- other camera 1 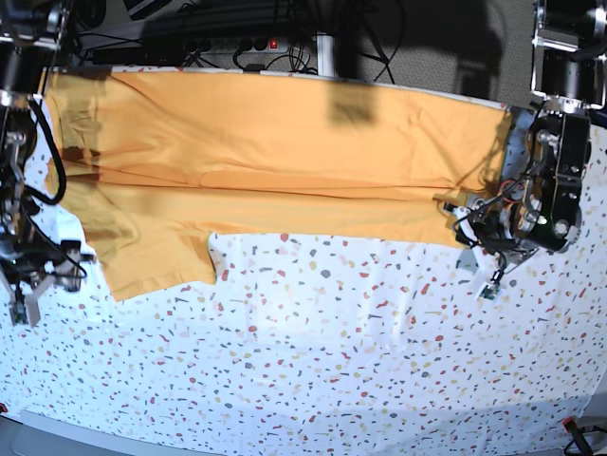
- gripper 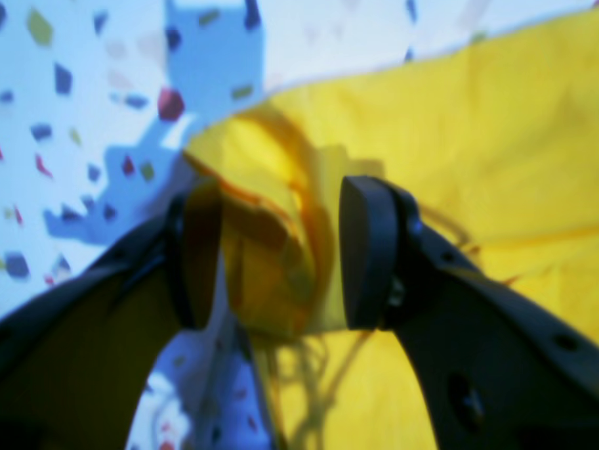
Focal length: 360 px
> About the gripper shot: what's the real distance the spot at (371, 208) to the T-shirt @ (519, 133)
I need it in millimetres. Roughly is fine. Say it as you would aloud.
Eighty-eight millimetres.
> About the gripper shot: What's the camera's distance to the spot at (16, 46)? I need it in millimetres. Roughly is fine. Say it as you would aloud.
One hundred fifty millimetres.
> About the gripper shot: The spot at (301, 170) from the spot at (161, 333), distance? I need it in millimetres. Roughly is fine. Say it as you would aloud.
Seventy-six millimetres.
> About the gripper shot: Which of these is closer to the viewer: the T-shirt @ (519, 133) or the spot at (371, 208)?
The spot at (371, 208).
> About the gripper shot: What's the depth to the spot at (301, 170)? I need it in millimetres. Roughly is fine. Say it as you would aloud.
One hundred thirty-six millimetres.
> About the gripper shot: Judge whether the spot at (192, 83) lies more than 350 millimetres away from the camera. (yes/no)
No.
